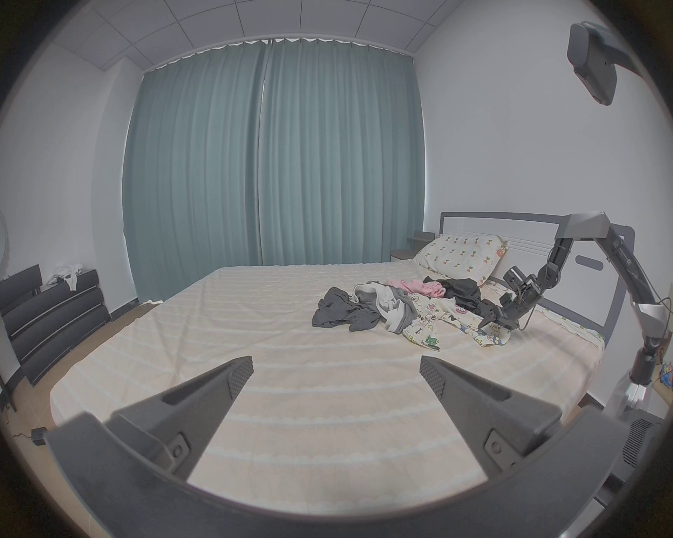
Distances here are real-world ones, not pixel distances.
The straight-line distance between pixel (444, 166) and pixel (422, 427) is 1.9 m.
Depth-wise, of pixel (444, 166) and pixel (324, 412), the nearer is pixel (324, 412).
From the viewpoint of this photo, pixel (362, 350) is 0.5 m away.
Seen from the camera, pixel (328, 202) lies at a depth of 1.6 m.
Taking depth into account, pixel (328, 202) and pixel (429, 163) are 1.1 m apart.
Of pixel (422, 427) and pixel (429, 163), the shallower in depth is pixel (422, 427).
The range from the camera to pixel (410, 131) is 1.6 m.
